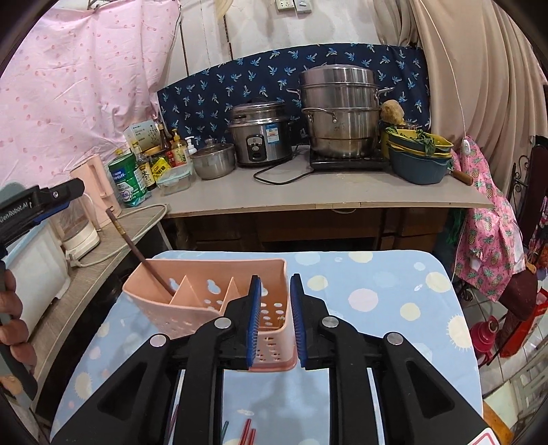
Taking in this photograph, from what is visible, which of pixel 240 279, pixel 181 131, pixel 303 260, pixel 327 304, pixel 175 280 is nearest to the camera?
pixel 240 279

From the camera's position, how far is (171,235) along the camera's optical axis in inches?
28.76

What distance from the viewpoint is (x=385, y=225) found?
67.0 cm

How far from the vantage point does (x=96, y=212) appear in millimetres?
527

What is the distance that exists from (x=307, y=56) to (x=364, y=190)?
2.382ft

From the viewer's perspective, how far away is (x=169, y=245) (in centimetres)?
68.9

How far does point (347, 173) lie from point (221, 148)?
48.9 centimetres

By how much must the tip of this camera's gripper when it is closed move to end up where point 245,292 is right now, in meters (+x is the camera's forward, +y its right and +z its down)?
(0.105, -0.036, 0.035)

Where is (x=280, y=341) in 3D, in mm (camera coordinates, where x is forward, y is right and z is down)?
(192, 5, 112)

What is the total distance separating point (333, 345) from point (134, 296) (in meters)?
0.208

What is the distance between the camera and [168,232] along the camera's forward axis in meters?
0.711

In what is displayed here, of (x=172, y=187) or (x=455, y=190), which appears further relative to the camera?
(x=172, y=187)

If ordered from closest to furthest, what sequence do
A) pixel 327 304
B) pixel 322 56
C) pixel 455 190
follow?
pixel 327 304, pixel 455 190, pixel 322 56

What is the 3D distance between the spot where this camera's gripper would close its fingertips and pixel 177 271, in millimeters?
162

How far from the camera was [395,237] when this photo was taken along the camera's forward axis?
0.694 metres

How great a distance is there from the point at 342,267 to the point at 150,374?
366 mm

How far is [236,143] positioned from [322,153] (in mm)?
349

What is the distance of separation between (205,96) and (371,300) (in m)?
1.156

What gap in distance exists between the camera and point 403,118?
2.447ft

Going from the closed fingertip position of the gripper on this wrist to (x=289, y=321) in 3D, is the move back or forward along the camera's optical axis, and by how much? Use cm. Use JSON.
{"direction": "forward", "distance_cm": 6.3}

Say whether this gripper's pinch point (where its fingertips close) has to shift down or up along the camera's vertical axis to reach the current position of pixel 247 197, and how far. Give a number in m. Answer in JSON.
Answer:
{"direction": "up", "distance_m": 0.131}

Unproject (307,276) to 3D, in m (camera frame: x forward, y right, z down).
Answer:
(0.372, 0.058, 0.083)

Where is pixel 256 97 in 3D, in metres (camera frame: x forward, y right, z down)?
(0.900, -0.091, -0.653)

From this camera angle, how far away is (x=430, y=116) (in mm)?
674

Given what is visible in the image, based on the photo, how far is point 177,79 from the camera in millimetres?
940

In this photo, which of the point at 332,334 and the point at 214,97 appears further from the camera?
the point at 214,97

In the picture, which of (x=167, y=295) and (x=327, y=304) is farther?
(x=327, y=304)
